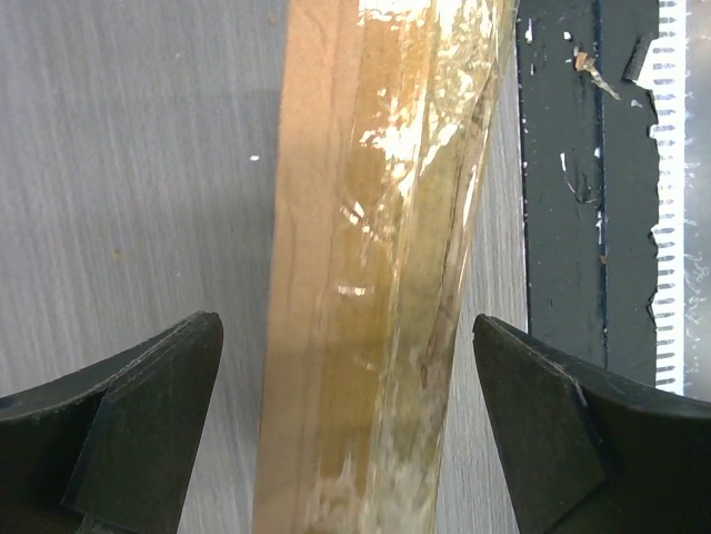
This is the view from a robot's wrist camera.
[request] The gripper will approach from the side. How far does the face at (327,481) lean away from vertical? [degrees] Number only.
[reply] 88
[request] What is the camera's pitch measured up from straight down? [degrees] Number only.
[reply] 8
